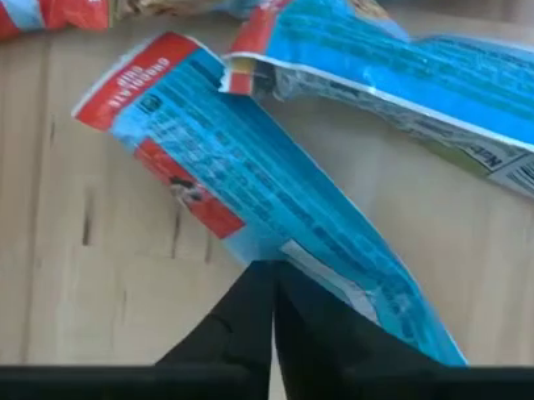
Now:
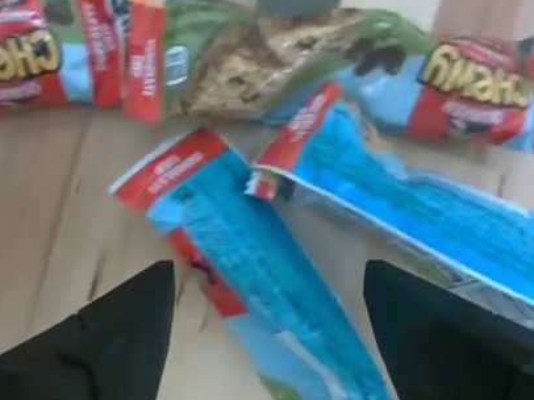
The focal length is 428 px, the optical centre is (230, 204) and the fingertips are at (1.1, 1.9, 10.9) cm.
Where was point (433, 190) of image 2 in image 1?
[442, 44]
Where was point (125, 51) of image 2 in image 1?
out of view
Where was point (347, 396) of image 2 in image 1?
[374, 306]
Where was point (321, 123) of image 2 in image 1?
out of view
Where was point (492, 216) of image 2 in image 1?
[525, 66]
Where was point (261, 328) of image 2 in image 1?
[262, 242]
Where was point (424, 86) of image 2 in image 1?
out of view
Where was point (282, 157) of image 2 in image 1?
[251, 38]
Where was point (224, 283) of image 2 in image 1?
[210, 197]
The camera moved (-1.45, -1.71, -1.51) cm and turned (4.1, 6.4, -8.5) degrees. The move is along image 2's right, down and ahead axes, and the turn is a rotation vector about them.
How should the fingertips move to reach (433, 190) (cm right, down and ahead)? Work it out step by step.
In image 1: (442, 44)
Lens distortion: small
Corrected for the turn = (442, 44) rotated by (-4.1, -6.4, 8.5) degrees = (399, 112)
Disparity in y = 112 − 190 = -78 px
Pixels from centre = 112 − 204 = -92 px
Depth = (focal length × move down − pixels from centre × move ahead) / disparity = (428 × (-1.71) − (-92) × (-1.51)) / (-78) = (-731.88 − 138.92) / (-78) = -870.8 / (-78) = 11.2 cm
Right of the camera = (x − centre x) × depth / focal length = (433 − 230) × 11.2 / 428 = 5.3 cm
Down from the camera = (y − centre y) × depth / focal length = (190 − 204) × 11.2 / 428 = -0.4 cm
Offset = (right, down, depth) − fingertips = (5.3, -0.4, 11.2) − (1.1, 1.9, 10.9) = (4.2, -2.3, 0.3) cm
Would the fingertips close on that exact spot? no
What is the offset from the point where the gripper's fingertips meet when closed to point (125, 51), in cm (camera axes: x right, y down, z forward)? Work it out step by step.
In image 1: out of view, so can't triangulate
Depth by eye ≈ 12.1 cm
Right of the camera = (x − centre x) × depth / focal length = (125 − 230) × 12.1 / 428 = -3.0 cm
Down from the camera = (y − centre y) × depth / focal length = (51 − 204) × 12.1 / 428 = -4.3 cm
Offset = (right, down, depth) − fingertips = (-3.0, -4.3, 12.1) − (1.1, 1.9, 10.9) = (-4.1, -6.2, 1.2) cm
Would the fingertips close on that exact spot? no
